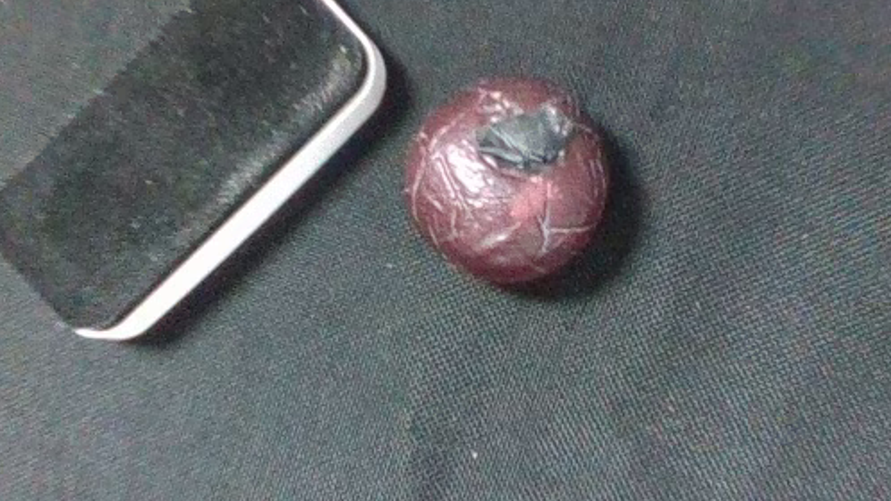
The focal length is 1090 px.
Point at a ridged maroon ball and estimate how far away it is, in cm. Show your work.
Pixel: (507, 172)
Opposite edges: (507, 79), (507, 283)
Apparent size = 283 - 79 = 204 px
True size ~ 5.5 cm
Depth = focal length * true size / apparent size = 1090 * 5.5 / 204 = 29.4 cm
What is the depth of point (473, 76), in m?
0.338
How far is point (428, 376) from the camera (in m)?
0.340
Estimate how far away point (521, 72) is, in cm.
33.6
